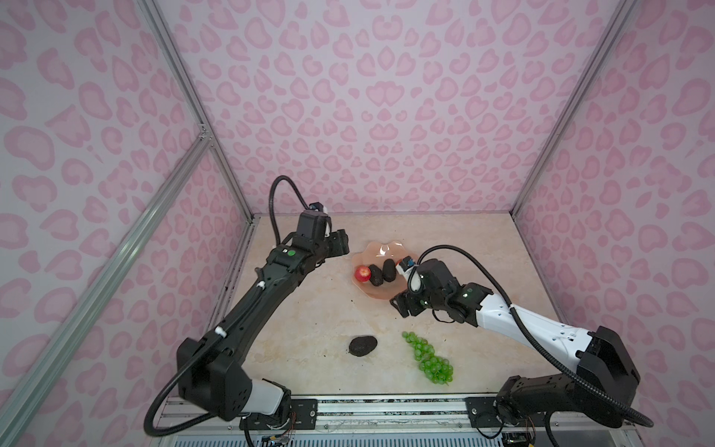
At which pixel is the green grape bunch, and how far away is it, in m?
(439, 370), 0.786 m
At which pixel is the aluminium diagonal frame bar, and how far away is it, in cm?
(87, 308), 52.8 cm
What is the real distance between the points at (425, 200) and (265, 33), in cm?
80.5
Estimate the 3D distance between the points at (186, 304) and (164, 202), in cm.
33.9
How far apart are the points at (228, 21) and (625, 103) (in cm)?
107.8
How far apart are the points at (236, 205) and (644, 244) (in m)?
1.353
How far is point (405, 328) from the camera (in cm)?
90.6
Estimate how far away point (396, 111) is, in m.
0.934
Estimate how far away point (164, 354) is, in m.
0.770
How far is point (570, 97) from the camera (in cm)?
87.9
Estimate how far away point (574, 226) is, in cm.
93.7
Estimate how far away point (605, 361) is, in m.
0.469
